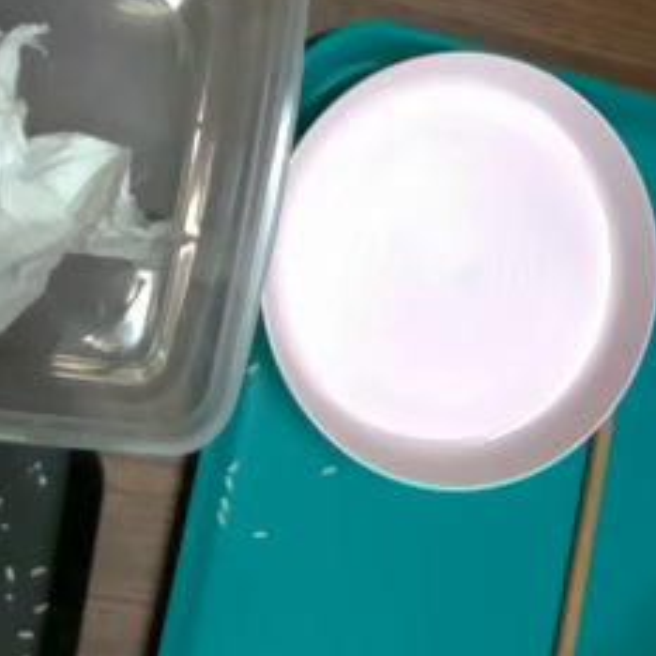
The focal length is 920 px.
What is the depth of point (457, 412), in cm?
40.7
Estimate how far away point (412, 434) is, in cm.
40.1
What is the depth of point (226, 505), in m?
0.38
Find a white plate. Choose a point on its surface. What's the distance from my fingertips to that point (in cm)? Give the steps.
Where the fingertips would meet: at (300, 546), depth ≈ 9.5 cm
White plate: at (463, 285), depth ≈ 40.8 cm
Forward = object depth - fingertip depth = 40.8 - 9.5 = 31.3 cm
Right of the fingertips ≈ 6.9 cm
Down from the fingertips ≈ -0.6 cm
Straight-line distance = √(forward² + right² + down²) = √(31.3² + 6.9² + (-0.6)²) = 32.1 cm
